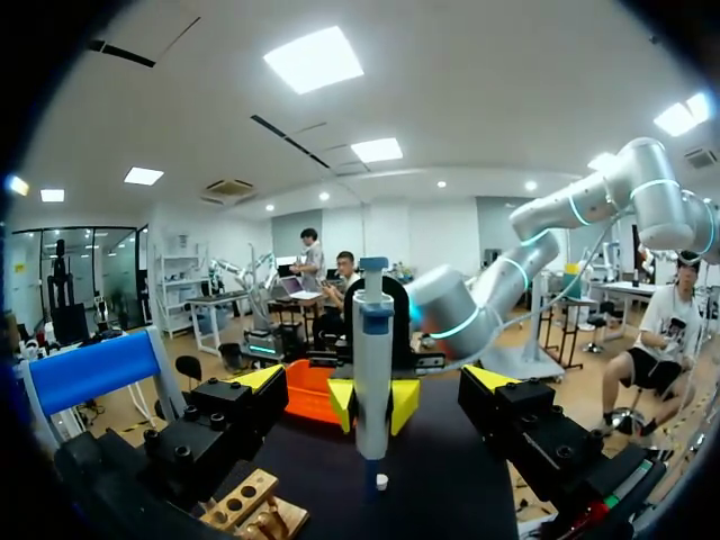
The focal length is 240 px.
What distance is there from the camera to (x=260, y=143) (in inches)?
91.15

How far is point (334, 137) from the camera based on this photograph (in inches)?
97.87

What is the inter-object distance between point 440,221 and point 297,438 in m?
5.164

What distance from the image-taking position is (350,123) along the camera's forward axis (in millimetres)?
2193

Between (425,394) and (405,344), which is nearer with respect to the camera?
(405,344)

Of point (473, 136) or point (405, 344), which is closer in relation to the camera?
point (405, 344)

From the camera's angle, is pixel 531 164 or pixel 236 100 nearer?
pixel 236 100

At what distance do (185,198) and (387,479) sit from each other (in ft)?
16.799

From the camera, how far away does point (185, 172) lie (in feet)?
8.061

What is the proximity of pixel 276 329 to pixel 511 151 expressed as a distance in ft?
13.203

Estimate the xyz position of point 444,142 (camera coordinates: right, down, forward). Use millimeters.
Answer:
(962, -1814, 2637)

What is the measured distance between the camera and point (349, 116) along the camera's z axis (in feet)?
6.715

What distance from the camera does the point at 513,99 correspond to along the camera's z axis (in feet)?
4.898

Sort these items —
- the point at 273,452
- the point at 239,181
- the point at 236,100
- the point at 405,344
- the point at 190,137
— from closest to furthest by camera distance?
1. the point at 405,344
2. the point at 273,452
3. the point at 236,100
4. the point at 190,137
5. the point at 239,181

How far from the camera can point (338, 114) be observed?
1984 millimetres

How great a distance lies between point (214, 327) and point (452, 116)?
12.390 ft

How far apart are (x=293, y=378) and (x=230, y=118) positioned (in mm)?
2474

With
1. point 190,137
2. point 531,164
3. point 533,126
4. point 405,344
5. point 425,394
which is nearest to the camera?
point 405,344

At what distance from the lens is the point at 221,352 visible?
2.184 metres

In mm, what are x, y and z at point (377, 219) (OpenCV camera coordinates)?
(138, -1354, 5174)

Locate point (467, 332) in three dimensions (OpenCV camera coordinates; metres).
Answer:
(0.159, 0.085, 0.367)

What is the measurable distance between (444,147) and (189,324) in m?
5.201

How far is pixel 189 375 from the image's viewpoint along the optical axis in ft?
3.596
